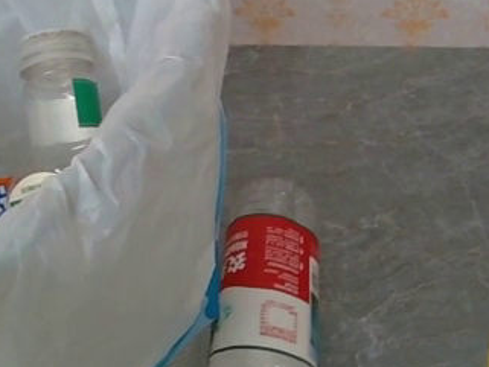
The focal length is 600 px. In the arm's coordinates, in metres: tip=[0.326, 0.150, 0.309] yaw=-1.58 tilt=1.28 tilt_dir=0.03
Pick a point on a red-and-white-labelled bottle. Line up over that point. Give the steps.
Red-and-white-labelled bottle: pixel (264, 293)
Going straight down, the gripper lands: below the image
Gap right in the image ~ 0.012 m
Gap up in the image ~ 0.141 m
Image right, in the arm's axes = (cos(yaw), sin(yaw)) = (cos(-1.58), sin(-1.58)) = (-0.009, -1.000)
Image up, in the arm's axes = (-sin(yaw), cos(yaw)) = (1.000, -0.009)
Move = gap right * image right + gap up * image up = 0.012 * (-0.009, -1.000) + 0.141 * (1.000, -0.009) = (0.141, -0.013) m
New position = tip + move = (0.326, 0.150) + (0.141, -0.013) = (0.467, 0.137) m
Distance to move = sqrt(0.141**2 + (-0.013)**2) = 0.142 m
Already lined up (within 0.02 m)? 0.142 >= 0.02, so no
